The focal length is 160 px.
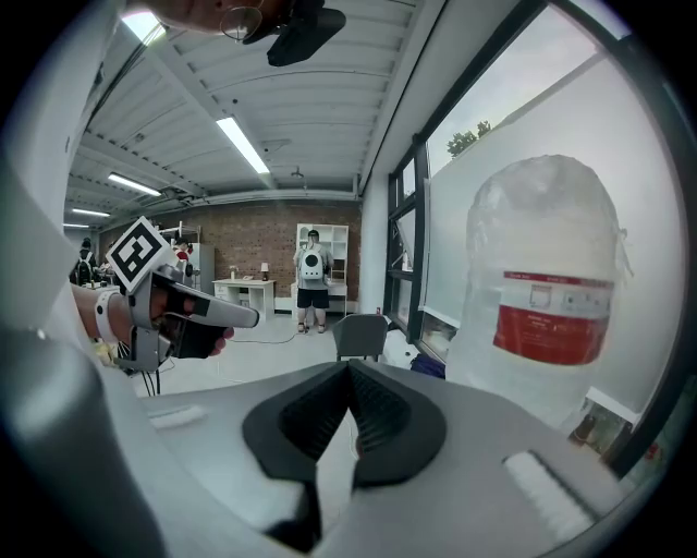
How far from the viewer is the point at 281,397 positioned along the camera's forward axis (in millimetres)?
57

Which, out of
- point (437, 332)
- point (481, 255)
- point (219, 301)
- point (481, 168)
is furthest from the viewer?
point (437, 332)

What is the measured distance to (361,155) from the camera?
223.8 centimetres

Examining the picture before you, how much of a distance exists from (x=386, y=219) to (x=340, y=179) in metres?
1.472

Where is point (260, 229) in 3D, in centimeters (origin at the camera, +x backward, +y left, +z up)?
(-322.7, 188.8, 108.2)

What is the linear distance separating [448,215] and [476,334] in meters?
1.270

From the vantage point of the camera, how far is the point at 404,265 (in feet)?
7.412

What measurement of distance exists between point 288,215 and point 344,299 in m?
2.114

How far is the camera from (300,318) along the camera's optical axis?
264.3cm

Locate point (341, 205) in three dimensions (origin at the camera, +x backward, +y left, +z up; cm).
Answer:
(-330.8, 15.3, 156.9)

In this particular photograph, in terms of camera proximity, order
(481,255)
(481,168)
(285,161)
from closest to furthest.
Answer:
1. (481,255)
2. (481,168)
3. (285,161)

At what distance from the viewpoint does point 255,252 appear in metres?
3.267

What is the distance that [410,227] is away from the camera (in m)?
1.987

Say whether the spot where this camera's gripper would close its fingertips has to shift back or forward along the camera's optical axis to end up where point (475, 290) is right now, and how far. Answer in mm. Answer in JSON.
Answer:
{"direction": "forward", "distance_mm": 108}

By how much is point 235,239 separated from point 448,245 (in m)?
3.910

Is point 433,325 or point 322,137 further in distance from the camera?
point 322,137

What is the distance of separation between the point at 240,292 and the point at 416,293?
3.570 m

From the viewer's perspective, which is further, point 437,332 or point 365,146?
point 365,146

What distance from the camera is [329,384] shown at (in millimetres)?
82

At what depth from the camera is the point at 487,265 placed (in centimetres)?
19.0

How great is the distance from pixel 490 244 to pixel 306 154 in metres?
2.911

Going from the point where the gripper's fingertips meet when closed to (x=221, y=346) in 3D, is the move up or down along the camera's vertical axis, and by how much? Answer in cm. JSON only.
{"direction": "down", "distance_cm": 3.4}

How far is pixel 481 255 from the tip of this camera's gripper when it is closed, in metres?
0.239

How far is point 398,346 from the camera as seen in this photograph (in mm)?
1524

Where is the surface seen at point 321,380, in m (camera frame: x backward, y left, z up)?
(-0.077, 0.014, -0.053)

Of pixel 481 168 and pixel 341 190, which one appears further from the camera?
pixel 341 190

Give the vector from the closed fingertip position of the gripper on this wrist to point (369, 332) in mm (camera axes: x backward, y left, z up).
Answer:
(-1111, -167, -353)
